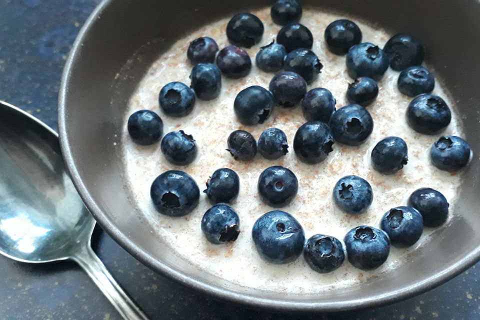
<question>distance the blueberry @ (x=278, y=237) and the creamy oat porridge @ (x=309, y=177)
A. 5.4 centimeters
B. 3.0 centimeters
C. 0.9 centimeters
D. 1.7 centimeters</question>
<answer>B</answer>
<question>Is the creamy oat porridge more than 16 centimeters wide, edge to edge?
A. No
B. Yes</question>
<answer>A</answer>
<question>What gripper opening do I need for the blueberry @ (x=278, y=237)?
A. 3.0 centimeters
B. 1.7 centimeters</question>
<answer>B</answer>
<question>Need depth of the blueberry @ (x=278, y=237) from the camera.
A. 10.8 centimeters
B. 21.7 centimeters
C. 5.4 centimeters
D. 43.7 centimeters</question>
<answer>B</answer>
